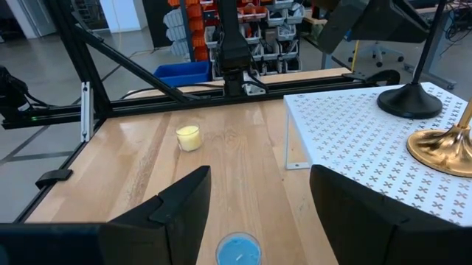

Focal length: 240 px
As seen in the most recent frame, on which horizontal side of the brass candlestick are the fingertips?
left
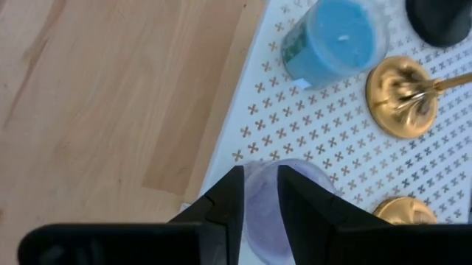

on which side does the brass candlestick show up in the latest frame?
right
